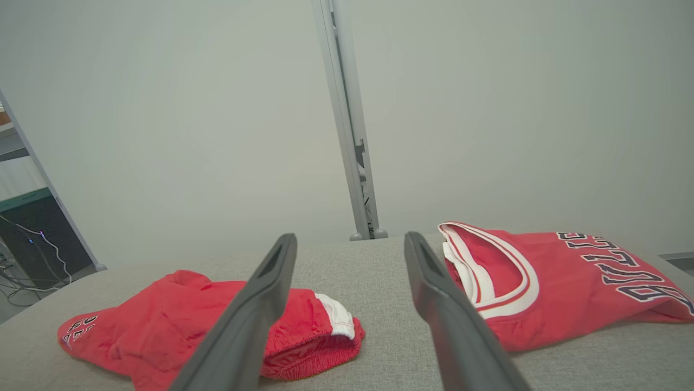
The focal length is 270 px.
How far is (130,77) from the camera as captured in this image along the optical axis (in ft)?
2.192

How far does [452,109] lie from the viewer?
62.4cm

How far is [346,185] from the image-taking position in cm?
72.6

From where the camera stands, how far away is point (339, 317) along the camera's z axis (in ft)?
0.833

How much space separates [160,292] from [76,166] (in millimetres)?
837

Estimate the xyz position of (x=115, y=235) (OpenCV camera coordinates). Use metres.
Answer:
(-0.771, 0.061, 0.870)

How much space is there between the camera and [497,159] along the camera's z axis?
0.654 meters

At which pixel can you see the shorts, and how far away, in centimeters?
(163,315), 23.7 centimeters

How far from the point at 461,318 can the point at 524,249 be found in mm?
280

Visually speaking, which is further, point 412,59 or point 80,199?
point 80,199

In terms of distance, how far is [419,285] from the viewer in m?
0.084

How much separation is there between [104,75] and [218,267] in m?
0.651

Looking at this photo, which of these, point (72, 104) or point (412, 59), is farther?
point (72, 104)

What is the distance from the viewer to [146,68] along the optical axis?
0.657 m

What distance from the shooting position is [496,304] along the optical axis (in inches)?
8.93

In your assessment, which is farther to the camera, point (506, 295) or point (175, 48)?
point (175, 48)

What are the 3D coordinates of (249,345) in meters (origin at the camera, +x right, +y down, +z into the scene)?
(-0.024, 0.031, 0.065)

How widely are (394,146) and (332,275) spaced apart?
0.427m

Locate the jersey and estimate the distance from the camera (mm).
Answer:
(569, 288), 241 mm
